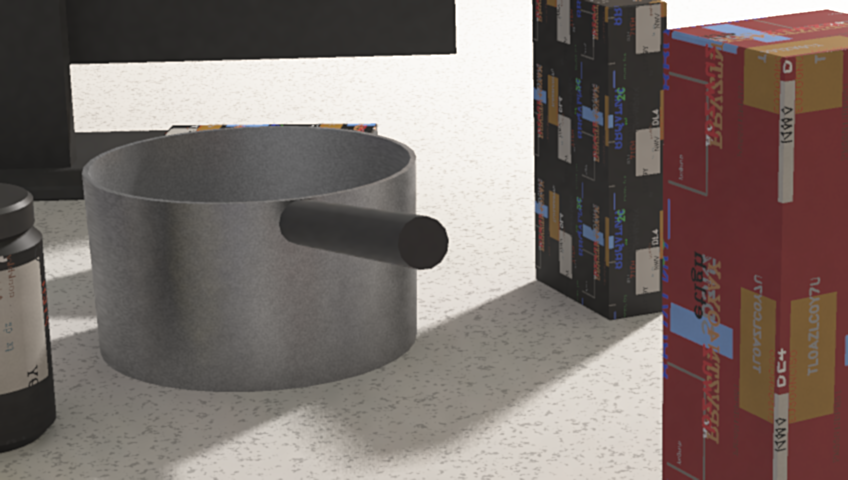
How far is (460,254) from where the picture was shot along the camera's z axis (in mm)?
1233

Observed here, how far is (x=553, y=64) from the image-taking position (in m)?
1.12

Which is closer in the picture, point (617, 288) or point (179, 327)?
point (179, 327)

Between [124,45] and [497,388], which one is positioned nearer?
[497,388]

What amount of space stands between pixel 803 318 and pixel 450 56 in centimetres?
120.3

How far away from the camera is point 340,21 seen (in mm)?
1431

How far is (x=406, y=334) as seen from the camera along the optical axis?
1.06m

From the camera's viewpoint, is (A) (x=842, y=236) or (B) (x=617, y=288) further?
(B) (x=617, y=288)

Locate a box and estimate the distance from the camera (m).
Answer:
(599, 152), 1.086 m

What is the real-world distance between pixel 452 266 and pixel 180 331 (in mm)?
244

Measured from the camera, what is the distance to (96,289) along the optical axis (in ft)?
3.45

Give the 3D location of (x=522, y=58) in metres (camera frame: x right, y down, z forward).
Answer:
(0.087, -0.160, 1.831)

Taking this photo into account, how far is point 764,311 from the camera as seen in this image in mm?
668

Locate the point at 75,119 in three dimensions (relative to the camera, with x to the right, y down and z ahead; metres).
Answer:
(-0.273, -0.095, 1.633)

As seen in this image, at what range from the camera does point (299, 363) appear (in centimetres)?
101.0

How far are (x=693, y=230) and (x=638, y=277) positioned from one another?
0.41 meters

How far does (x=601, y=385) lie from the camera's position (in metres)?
1.00

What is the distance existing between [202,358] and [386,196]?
11.9 cm
